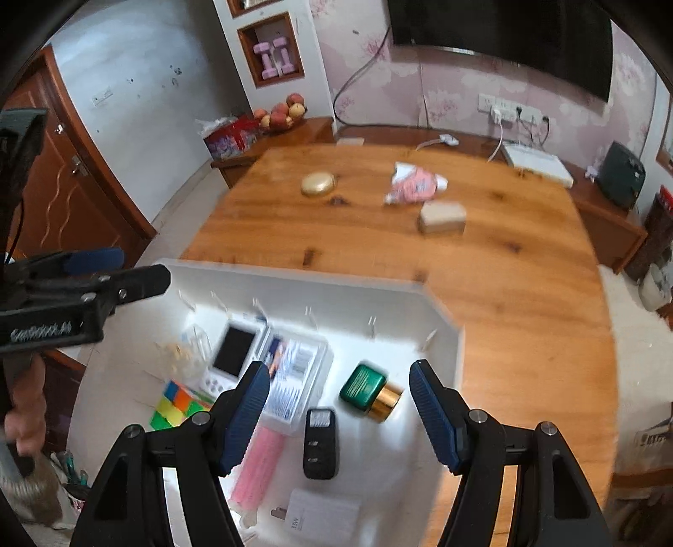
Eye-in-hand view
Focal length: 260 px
**Question:** Can you estimate how far the beige box @ [442, 217] is from the pink packet @ [414, 187]?
**Answer:** Approximately 6.6 cm.

**Question:** Can you estimate how far the white bin @ [403, 309] is from the gold oval case @ [318, 185]?
**Answer:** Approximately 26.9 cm.

**Question:** Can you estimate how far the white plug @ [320, 518] is from the point at [544, 343]?
**Answer:** Approximately 27.2 cm.

**Question:** Can you estimate how far the point at [165, 417] is from the white handheld game console @ [231, 358]?
**Answer:** Approximately 9.1 cm.

